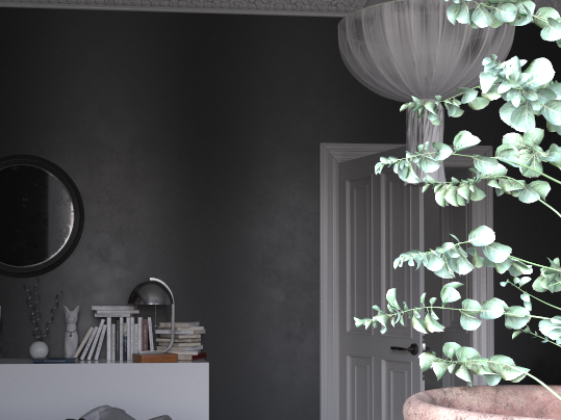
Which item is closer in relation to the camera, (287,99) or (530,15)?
(530,15)

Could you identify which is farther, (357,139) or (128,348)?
(357,139)

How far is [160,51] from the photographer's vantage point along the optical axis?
7109mm

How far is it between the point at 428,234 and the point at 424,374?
735cm

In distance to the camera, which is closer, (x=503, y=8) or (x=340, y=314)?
(x=503, y=8)

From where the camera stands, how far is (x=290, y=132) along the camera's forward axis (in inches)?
285

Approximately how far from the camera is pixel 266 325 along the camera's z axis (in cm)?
708

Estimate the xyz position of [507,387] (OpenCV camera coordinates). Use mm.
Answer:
(297, 234, 1231)

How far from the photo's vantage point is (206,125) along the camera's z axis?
713 centimetres

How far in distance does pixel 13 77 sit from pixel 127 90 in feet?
2.84

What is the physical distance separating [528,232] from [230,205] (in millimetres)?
2391

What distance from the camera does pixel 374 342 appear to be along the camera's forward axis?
6730mm

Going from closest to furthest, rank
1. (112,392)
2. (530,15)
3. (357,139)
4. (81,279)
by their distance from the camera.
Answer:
(530,15) < (112,392) < (81,279) < (357,139)

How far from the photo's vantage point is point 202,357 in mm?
6691

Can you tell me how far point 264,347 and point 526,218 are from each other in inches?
91.8

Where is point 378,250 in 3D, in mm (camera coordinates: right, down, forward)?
(699, 292, 6731)

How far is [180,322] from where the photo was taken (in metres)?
6.59

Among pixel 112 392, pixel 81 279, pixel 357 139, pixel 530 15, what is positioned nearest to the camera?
pixel 530 15

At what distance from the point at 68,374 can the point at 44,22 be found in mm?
2698

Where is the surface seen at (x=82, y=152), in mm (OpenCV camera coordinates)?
(-1496, -439, 6925)

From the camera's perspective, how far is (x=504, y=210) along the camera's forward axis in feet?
24.7

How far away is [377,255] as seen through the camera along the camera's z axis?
6.74 meters

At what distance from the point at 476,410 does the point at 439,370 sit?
71mm
